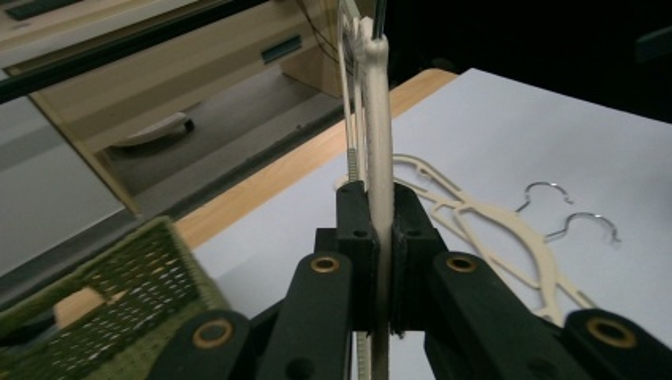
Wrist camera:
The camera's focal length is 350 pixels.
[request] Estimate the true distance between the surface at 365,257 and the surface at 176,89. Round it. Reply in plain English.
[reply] The distance of the surface at 365,257 from the surface at 176,89 is about 58 inches.
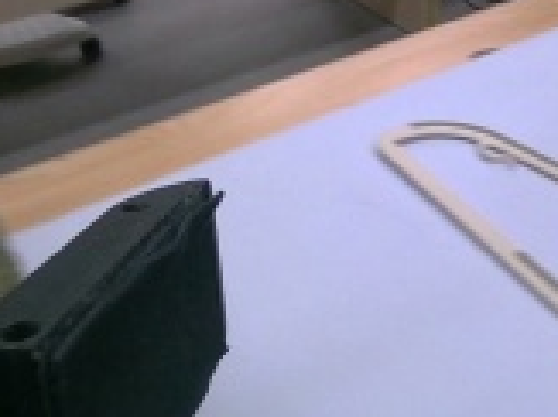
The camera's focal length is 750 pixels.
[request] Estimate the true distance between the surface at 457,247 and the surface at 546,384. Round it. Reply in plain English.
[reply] The distance of the surface at 457,247 from the surface at 546,384 is about 4 inches.
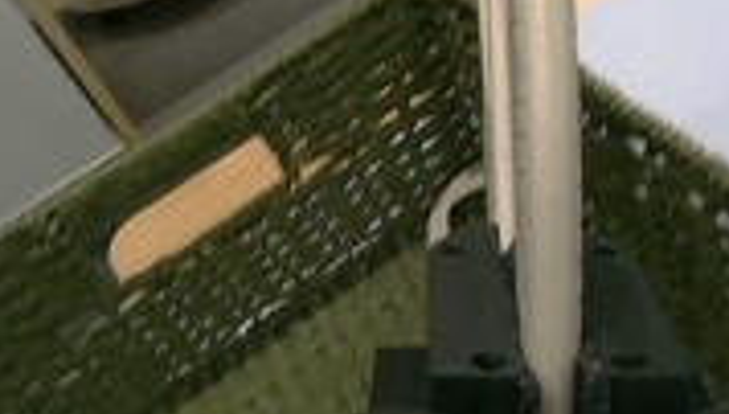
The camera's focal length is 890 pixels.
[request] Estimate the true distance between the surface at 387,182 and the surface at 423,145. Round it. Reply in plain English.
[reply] The distance of the surface at 387,182 from the surface at 423,145 is about 1 inch.
